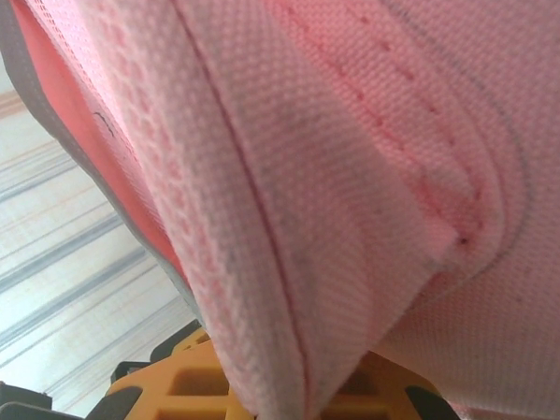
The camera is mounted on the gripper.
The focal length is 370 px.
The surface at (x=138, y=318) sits 629mm from the camera.
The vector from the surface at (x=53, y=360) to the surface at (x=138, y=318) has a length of 137mm.
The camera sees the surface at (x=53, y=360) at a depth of 563mm.
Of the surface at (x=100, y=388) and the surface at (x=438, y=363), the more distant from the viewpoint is the surface at (x=100, y=388).
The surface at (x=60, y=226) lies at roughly 556mm from the camera.
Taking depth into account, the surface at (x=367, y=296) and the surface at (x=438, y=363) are 30mm apart.
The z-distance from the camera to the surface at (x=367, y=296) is 56mm.
